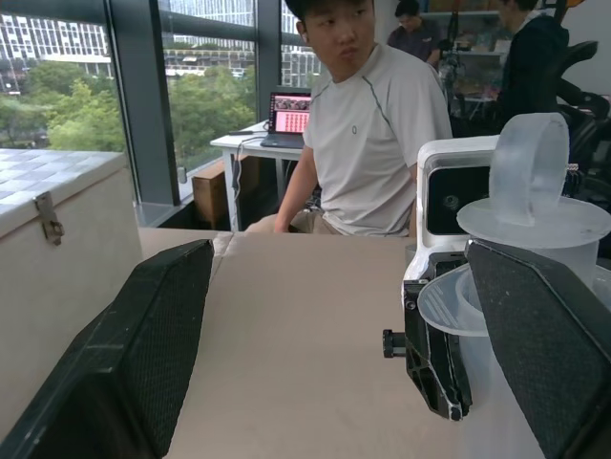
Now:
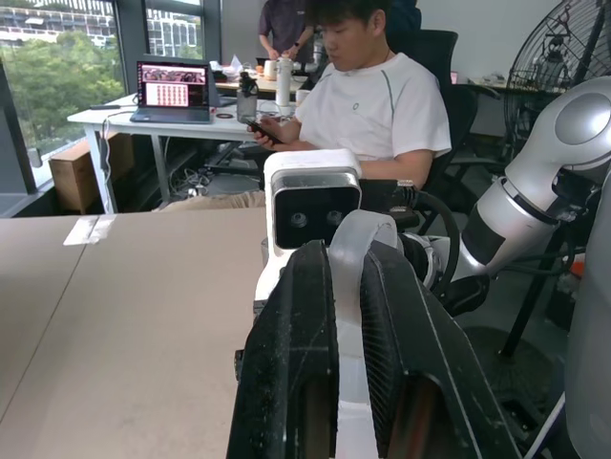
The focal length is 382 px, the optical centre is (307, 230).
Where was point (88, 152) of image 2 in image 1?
[223, 172]
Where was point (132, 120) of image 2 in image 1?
[262, 144]
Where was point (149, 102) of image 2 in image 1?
[278, 129]
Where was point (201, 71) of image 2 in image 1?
hidden
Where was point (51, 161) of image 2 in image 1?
[193, 178]
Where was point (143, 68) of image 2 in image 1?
[276, 98]
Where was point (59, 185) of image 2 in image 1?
[197, 199]
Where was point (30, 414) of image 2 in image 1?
hidden
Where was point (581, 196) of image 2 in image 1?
out of view
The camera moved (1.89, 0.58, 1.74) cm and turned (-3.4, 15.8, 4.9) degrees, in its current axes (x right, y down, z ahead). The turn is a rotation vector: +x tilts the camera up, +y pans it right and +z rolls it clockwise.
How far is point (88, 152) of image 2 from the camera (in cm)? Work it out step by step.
In image 1: (223, 172)
Lens distortion: small
Without the rotation = (223, 172) rotated by (3.4, -15.8, -4.9) degrees = (94, 154)
Disparity in x = 94 - 88 = 6 px, too small to triangulate
Estimated depth ≈ 128.4 cm
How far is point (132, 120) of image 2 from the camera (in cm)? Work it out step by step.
In image 1: (262, 144)
Lens distortion: small
Without the rotation = (262, 144) rotated by (3.4, -15.8, -4.9) degrees = (138, 121)
Disparity in x = 138 - 132 = 6 px, too small to triangulate
Estimated depth ≈ 117.8 cm
